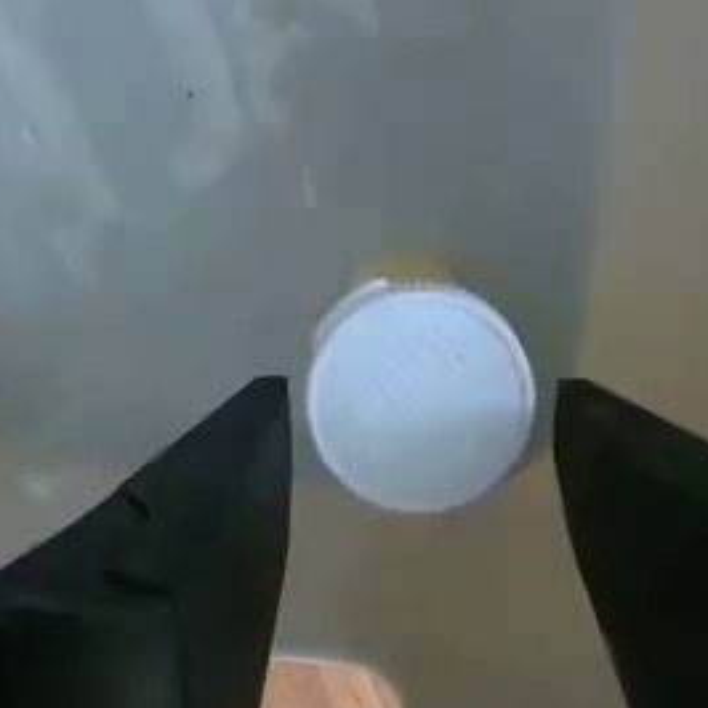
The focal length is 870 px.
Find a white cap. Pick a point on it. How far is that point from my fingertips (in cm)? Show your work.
Where the fingertips would meet: pixel (435, 412), depth ≈ 10.9 cm
White cap: pixel (419, 395), depth ≈ 10.4 cm
Forward = object depth − fingertip depth = 10.4 − 10.9 = -0.5 cm
Right of the fingertips ≈ -0.2 cm
Down from the fingertips ≈ -0.3 cm
Distance = √(forward² + right² + down²) = √((-0.5)² + (-0.2)² + (-0.3)²) = 0.6 cm
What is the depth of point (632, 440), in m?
0.084
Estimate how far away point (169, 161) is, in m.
0.162
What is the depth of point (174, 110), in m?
0.160
